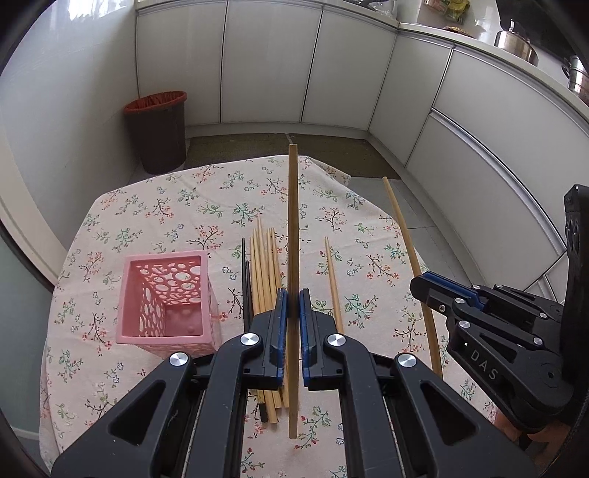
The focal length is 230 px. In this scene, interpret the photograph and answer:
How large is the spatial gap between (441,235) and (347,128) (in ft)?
2.468

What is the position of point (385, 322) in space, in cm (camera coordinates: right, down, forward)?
(11.7, 10.4, 26.3)

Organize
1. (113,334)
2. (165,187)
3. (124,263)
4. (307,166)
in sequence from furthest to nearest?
(307,166) → (165,187) → (124,263) → (113,334)

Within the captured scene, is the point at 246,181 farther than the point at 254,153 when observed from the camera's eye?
No

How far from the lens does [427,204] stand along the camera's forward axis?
853 millimetres

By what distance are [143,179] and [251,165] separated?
2.147 ft

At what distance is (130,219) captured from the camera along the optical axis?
0.303 metres

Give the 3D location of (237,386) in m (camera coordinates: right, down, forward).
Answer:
(-0.017, 0.043, 0.055)

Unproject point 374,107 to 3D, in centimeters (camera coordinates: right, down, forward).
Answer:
(43.6, -72.7, 102.3)

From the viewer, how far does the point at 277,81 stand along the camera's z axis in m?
0.845

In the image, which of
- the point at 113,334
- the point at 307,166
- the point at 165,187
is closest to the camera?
the point at 113,334

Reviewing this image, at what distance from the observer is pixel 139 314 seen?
0.157m

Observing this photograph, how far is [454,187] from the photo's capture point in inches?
26.47

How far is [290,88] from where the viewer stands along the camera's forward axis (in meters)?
0.884

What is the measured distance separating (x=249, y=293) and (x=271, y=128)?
101.8 centimetres

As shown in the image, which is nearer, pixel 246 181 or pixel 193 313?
pixel 193 313

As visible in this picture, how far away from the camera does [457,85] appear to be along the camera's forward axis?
20.17 inches

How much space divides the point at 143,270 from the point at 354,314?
0.784ft

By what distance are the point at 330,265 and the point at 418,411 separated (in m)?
0.265

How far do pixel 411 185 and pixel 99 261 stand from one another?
112.3 centimetres

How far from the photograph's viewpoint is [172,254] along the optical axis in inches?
6.61

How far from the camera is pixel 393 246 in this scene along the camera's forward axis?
350 millimetres

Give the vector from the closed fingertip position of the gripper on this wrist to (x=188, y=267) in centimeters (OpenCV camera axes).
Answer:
(-9.1, -1.2, 5.0)

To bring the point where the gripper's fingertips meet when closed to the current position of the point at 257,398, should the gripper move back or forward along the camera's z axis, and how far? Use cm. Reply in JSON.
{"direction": "forward", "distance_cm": 6.0}

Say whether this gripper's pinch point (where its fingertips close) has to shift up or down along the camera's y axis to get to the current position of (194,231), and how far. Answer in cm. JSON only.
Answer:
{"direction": "up", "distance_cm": 4.9}

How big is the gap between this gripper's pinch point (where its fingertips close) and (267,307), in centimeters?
12.9
